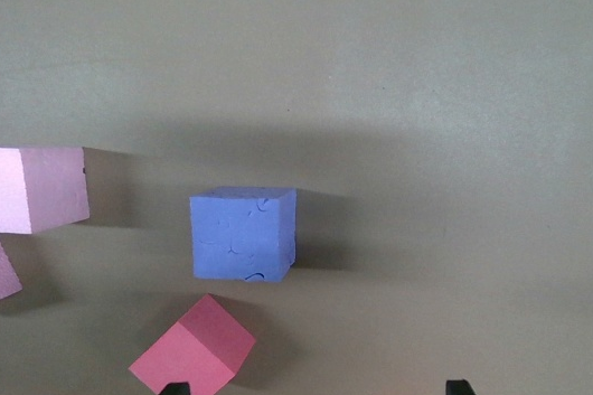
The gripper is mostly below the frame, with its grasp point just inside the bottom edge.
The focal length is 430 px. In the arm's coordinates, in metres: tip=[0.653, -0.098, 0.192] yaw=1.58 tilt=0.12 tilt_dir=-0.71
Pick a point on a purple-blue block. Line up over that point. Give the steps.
Purple-blue block: at (242, 225)
Spot straight below the gripper: (352, 253)
Gap right in the picture ≈ -0.071 m
Gap up in the picture ≈ 0.036 m
Picture right, in the arm's axes = (cos(yaw), sin(yaw)) = (cos(1.58), sin(1.58)) = (-0.009, 1.000)
Picture up, in the arm's axes = (-sin(yaw), cos(yaw)) = (-1.000, -0.009)
Move = gap right × picture right + gap up × picture up = -0.071 × (-0.009, 1.000) + 0.036 × (-1.000, -0.009) = (-0.035, -0.071) m
New position = tip + move = (0.653, -0.098) + (-0.035, -0.071) = (0.618, -0.169) m
Distance to move = √((-0.035)² + (-0.071)²) = 0.079 m
Lined up to begin with (within 0.02 m)? 0.079 ≥ 0.02, so no
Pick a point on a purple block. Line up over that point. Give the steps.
Purple block: at (3, 283)
Spot straight below the gripper: (352, 253)
Gap right in the picture ≈ -0.295 m
Gap up in the picture ≈ -0.024 m
Picture right, in the arm's axes = (cos(yaw), sin(yaw)) = (cos(1.58), sin(1.58)) = (-0.009, 1.000)
Picture up, in the arm's axes = (-sin(yaw), cos(yaw)) = (-1.000, -0.009)
Move = gap right × picture right + gap up × picture up = -0.295 × (-0.009, 1.000) + (-0.024) × (-1.000, -0.009) = (0.027, -0.295) m
New position = tip + move = (0.653, -0.098) + (0.027, -0.295) = (0.680, -0.393) m
Distance to move = √(0.027² + (-0.295)²) = 0.296 m
Lined up to begin with (within 0.02 m)? 0.296 ≥ 0.02, so no
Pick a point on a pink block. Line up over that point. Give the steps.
Pink block: at (205, 348)
Spot straight below the gripper: (352, 253)
Gap right in the picture ≈ -0.105 m
Gap up in the picture ≈ -0.058 m
Picture right, in the arm's axes = (cos(yaw), sin(yaw)) = (cos(1.58), sin(1.58)) = (-0.009, 1.000)
Picture up, in the arm's axes = (-sin(yaw), cos(yaw)) = (-1.000, -0.009)
Move = gap right × picture right + gap up × picture up = -0.105 × (-0.009, 1.000) + (-0.058) × (-1.000, -0.009) = (0.059, -0.104) m
New position = tip + move = (0.653, -0.098) + (0.059, -0.104) = (0.712, -0.202) m
Distance to move = √(0.059² + (-0.104)²) = 0.120 m
Lined up to begin with (within 0.02 m)? 0.120 ≥ 0.02, so no
